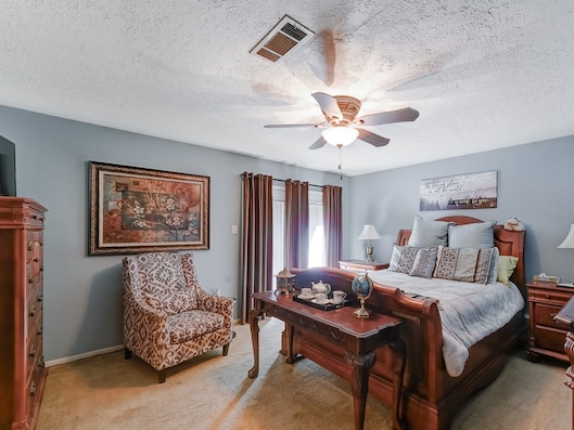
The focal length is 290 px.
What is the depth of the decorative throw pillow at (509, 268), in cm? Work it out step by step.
Edge pixels: (510, 255), (502, 283)
True span ≈ 33.6 cm
Apparent span = √((510 − 502)² + (283 − 255)²) = 29 px
Distance = focal length × true span ÷ apparent span = 290 × 33.6 ÷ 29 = 336.0 cm
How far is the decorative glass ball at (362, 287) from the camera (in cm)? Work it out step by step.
Edge pixels: (363, 273), (363, 299)
True span ≈ 17.3 cm
Apparent span = 299 − 273 = 26 px
Distance = focal length × true span ÷ apparent span = 290 × 17.3 ÷ 26 = 193.0 cm
